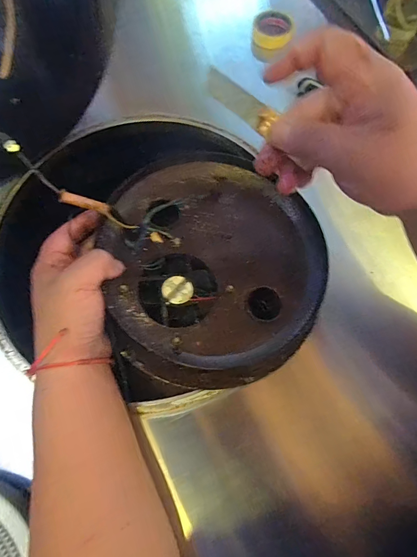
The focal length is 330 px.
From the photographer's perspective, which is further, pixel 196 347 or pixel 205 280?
pixel 205 280

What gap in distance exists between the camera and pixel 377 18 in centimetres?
48.1

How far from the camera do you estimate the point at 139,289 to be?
318 millimetres

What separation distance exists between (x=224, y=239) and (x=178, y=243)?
0.157 feet

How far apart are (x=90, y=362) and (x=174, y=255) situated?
126mm

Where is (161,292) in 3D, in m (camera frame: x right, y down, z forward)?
(-0.046, 0.014, 0.321)

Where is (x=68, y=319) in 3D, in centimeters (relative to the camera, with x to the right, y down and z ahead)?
(-11.3, 3.3, 26.8)

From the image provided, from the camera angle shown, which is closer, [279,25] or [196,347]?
[196,347]

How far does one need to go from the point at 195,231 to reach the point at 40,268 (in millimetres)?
151

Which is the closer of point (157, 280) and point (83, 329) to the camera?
point (83, 329)

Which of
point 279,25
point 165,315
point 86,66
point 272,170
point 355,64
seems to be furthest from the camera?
point 279,25

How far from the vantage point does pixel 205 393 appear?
32.8 cm

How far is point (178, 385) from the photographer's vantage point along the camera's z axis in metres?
0.317

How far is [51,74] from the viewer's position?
1.324 feet

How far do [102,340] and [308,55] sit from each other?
273mm

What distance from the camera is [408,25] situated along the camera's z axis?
479 mm

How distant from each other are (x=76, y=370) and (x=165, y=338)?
78 millimetres

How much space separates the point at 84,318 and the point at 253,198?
0.204 meters

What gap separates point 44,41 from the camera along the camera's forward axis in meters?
0.383

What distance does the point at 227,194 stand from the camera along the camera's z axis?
35.5 centimetres

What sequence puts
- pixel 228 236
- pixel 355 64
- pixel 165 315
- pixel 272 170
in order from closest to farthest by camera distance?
1. pixel 355 64
2. pixel 272 170
3. pixel 165 315
4. pixel 228 236

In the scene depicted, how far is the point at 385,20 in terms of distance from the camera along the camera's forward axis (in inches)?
18.77

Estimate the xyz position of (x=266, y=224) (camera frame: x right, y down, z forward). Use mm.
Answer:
(60, -56, 343)
